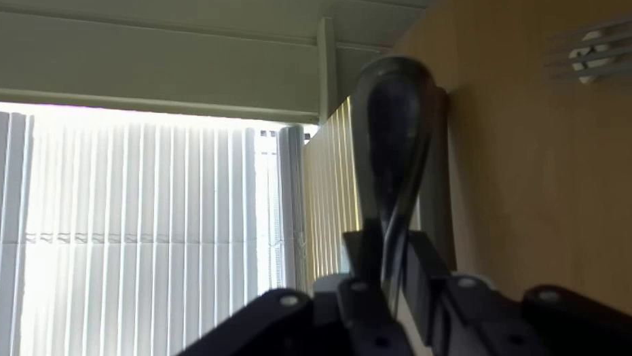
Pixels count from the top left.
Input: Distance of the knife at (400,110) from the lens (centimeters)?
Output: 15.4 centimeters
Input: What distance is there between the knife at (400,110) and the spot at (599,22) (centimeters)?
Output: 14.6 centimeters
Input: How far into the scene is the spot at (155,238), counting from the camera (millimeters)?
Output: 675 millimeters
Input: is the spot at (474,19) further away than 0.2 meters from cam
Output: Yep
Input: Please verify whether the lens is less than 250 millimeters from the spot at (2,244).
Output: Nope
